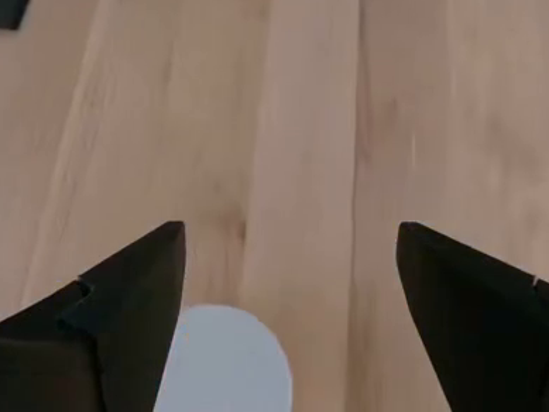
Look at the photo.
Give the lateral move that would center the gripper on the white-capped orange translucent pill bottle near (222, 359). left: 19 mm
